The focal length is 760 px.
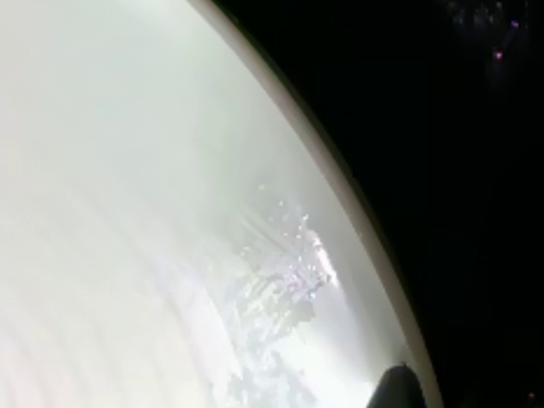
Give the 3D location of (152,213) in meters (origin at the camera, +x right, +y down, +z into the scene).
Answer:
(-0.015, 0.001, 0.109)

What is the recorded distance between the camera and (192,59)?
0.10 metres

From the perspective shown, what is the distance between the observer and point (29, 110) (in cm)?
11.1

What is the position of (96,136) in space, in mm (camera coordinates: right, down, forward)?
(-23, -9, 108)

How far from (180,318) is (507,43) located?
0.06 m

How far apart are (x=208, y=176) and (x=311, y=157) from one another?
15 millimetres

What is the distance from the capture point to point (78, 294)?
120mm

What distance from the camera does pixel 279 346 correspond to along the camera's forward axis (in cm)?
10.7

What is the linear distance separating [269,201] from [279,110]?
0.49 inches

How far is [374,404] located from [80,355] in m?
0.06

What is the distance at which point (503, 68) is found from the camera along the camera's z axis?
3.39 inches

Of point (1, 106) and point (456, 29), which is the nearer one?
point (456, 29)

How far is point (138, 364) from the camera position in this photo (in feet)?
0.39

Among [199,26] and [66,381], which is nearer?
[199,26]

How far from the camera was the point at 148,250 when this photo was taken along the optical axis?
11.1 cm

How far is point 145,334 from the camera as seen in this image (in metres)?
0.12

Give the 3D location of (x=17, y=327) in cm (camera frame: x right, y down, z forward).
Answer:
(-3.8, 1.9, 12.8)

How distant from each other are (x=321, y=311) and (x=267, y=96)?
0.03 m

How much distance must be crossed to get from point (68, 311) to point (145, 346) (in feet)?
0.04

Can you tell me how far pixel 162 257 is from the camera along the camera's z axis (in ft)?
0.36
